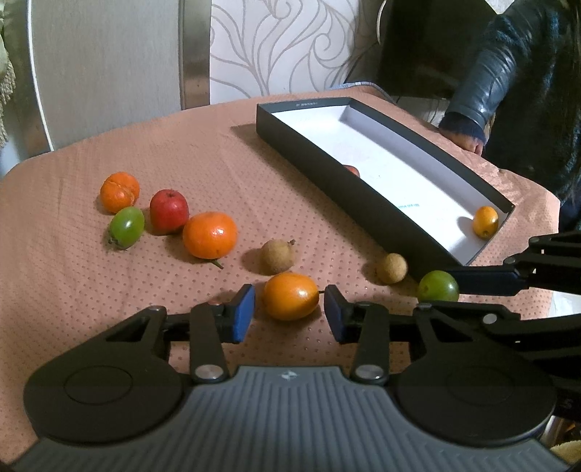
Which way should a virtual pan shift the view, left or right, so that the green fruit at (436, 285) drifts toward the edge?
left

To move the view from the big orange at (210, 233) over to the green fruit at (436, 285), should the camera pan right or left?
right

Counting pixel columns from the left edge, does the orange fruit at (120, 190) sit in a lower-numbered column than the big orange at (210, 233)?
yes

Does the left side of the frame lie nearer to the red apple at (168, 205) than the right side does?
yes

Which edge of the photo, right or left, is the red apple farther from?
right

